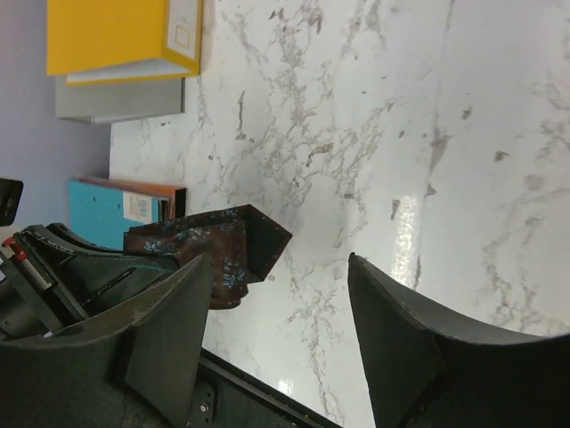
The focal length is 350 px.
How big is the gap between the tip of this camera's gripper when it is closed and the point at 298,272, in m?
0.261

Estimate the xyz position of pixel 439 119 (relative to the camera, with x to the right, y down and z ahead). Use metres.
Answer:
(0.138, -0.085, 0.307)

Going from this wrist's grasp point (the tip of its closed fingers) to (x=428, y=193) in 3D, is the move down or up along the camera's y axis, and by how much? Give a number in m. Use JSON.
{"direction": "up", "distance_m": 0.041}

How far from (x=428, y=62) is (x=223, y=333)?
41.3 centimetres

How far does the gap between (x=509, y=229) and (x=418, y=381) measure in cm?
25.4

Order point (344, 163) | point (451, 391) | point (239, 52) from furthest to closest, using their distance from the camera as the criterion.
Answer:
1. point (239, 52)
2. point (344, 163)
3. point (451, 391)

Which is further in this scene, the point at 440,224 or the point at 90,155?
the point at 90,155

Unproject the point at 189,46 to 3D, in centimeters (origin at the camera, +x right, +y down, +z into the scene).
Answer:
(-12.8, -22.8, 47.0)

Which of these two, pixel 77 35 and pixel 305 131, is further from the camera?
pixel 77 35

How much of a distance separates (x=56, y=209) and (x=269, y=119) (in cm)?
50.1

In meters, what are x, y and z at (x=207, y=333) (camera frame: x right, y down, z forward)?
(-0.111, 0.173, 0.508)

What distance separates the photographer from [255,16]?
43.1 centimetres

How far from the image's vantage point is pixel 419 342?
0.075 m

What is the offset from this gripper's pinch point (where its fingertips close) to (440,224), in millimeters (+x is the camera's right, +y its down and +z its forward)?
(142, -12, 161)

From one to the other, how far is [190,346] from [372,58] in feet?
1.060

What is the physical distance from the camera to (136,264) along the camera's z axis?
11.69 inches

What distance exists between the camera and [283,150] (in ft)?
1.349

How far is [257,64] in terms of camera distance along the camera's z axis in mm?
430

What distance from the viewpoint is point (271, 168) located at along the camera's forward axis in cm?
42.4

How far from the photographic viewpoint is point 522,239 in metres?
0.273

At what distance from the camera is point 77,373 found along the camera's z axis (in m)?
0.053

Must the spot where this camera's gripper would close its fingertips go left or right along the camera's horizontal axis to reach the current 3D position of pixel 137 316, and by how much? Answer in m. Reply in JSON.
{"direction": "left", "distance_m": 0.034}

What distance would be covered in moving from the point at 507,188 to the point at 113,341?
30.4 centimetres

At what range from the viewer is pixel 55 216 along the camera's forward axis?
66.9cm

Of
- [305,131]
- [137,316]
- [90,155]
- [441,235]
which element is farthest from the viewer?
[90,155]

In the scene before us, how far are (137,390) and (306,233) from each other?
0.328 metres

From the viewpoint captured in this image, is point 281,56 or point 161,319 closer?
point 161,319
